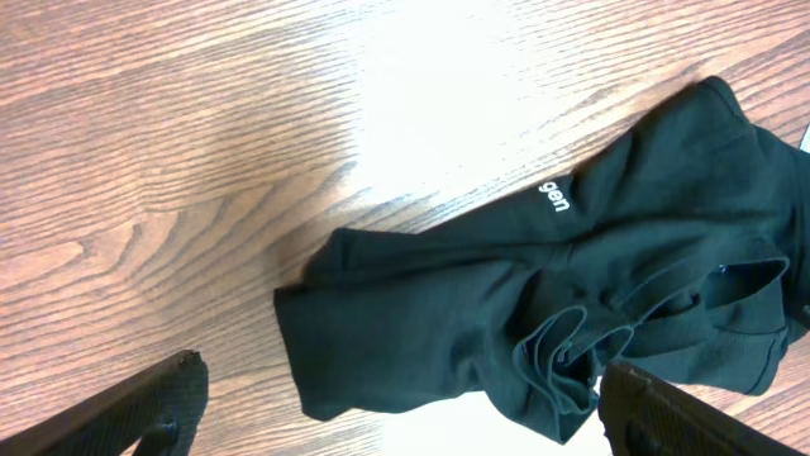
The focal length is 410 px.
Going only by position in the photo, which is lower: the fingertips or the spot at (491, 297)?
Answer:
In the photo, the fingertips appear lower than the spot at (491, 297).
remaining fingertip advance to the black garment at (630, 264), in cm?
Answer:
Roughly 17 cm ahead of the tips.
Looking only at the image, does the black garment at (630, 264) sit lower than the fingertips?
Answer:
No.
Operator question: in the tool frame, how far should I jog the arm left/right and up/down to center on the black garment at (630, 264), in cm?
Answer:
You'd move 16 cm to the right and 7 cm down.
